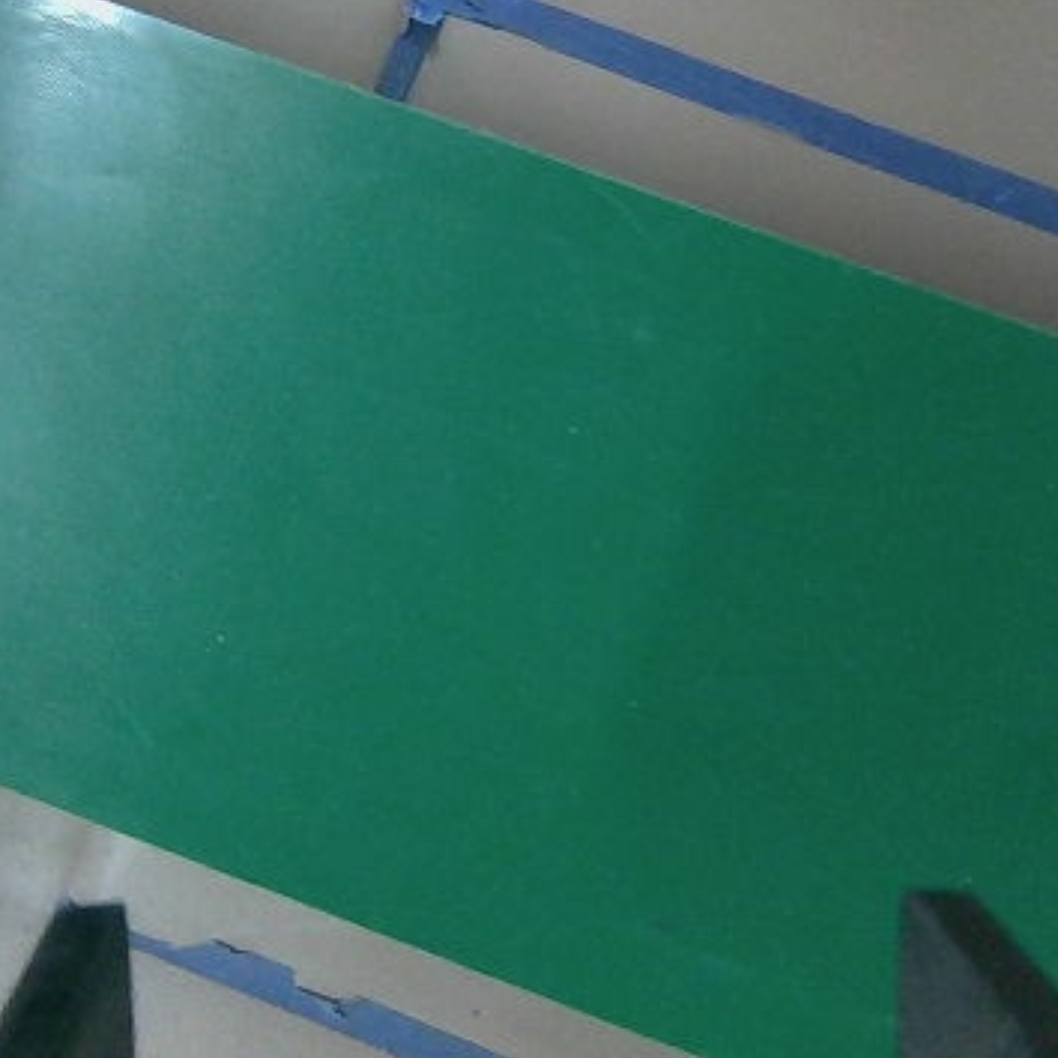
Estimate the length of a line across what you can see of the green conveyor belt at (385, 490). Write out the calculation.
Real span: about 14.6 cm
Edge pixels: (249, 878), (507, 148)
Apparent span = sqrt((507 - 249)^2 + (878 - 148)^2) = 774 px
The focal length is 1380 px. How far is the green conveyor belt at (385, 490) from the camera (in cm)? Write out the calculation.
Distance = focal length * real span / apparent span = 1380 * 14.6 / 774 = 26.0 cm
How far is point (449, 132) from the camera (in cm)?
26.2
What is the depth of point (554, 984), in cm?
25.6
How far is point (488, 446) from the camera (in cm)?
26.2
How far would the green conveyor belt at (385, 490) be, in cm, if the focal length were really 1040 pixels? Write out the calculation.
Distance = focal length * real span / apparent span = 1040 * 14.6 / 774 = 19.6 cm
